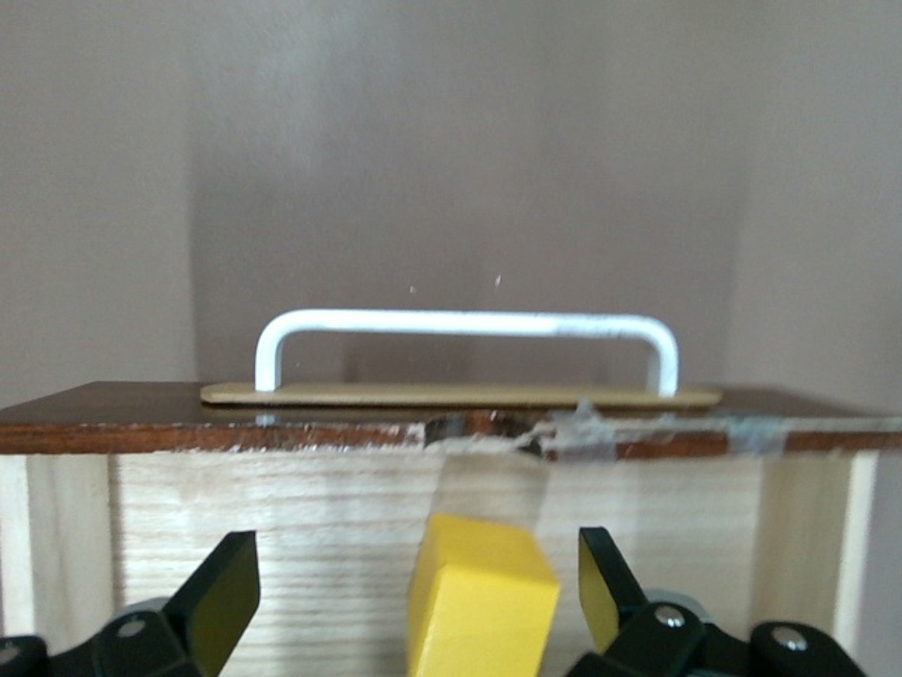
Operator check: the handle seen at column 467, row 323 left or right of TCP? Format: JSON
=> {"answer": "right"}
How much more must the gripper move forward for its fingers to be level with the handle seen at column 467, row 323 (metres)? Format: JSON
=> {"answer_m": 0.049}
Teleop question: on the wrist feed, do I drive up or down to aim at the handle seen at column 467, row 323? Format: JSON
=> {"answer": "up"}
